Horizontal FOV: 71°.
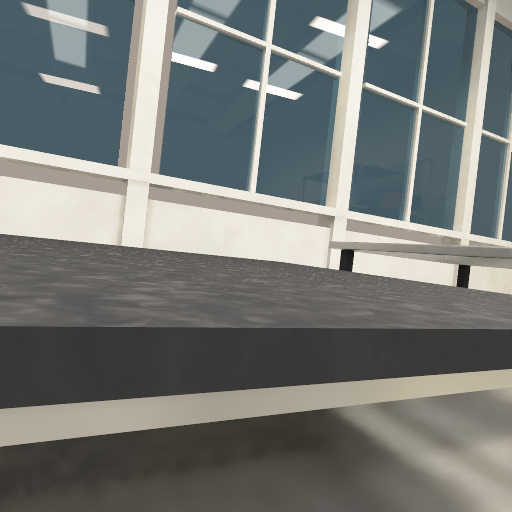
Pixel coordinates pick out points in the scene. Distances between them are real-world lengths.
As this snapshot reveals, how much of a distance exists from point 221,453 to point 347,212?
9.346 ft

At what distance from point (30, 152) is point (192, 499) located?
2422 millimetres

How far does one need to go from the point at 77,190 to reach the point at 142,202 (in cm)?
46.5

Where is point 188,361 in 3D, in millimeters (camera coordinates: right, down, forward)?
(-40, 62, 213)

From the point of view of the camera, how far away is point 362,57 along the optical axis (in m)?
3.700

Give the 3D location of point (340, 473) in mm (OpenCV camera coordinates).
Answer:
(308, 793, 1316)

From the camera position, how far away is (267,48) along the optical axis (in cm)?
327.1

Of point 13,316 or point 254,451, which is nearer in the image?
point 13,316

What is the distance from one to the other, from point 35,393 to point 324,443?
157.2cm

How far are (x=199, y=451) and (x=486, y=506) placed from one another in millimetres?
1007

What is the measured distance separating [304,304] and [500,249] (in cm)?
143.8

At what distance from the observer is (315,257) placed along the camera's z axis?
3.645m

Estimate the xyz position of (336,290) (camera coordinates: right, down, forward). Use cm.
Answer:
(13.3, 5.7, 59.6)

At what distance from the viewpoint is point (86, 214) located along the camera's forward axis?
2.709 m

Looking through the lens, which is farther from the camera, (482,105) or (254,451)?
(482,105)

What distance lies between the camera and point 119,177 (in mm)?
2739

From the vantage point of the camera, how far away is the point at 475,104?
14.900 ft

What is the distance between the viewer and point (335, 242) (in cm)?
240.2

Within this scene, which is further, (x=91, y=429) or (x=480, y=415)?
(x=480, y=415)

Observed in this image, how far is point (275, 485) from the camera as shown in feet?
3.961

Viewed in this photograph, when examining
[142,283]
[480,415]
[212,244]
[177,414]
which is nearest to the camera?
[177,414]

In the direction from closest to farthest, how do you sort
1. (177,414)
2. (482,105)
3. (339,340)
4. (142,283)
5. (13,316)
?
(13,316), (339,340), (177,414), (142,283), (482,105)

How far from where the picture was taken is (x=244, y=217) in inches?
129.01
